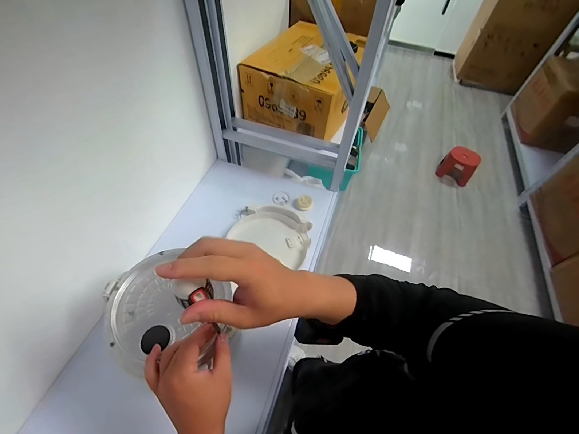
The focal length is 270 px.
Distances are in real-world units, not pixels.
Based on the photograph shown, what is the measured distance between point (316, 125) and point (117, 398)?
84.9 cm

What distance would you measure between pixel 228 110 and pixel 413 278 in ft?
5.75

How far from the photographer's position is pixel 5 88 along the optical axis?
0.44 m

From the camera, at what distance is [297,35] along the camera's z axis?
103.0 cm

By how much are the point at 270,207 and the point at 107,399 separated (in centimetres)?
53.8

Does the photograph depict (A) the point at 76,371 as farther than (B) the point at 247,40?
No

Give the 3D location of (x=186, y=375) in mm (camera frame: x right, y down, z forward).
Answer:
(-129, 198, 341)

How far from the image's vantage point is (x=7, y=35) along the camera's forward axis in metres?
0.42

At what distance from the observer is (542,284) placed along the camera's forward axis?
1753 millimetres

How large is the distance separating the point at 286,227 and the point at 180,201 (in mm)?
314

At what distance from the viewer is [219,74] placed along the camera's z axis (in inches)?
28.78

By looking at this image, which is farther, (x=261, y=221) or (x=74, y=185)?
(x=261, y=221)

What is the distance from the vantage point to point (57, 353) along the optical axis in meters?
0.53

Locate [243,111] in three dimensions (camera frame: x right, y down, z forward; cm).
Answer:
(-16.8, -38.8, 100.8)

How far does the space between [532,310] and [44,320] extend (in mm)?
2342

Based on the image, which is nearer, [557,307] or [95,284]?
[95,284]

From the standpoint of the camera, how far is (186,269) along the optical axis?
238 mm

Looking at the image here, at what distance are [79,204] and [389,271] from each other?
6.636 ft

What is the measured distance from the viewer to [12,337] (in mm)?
470

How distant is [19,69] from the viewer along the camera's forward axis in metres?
0.44

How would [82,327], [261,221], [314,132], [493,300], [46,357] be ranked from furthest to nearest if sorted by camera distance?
[493,300]
[314,132]
[261,221]
[82,327]
[46,357]

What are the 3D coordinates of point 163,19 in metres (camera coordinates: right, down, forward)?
(-0.253, -0.398, 0.554)

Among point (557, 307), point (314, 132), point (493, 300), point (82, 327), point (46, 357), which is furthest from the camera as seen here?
point (493, 300)
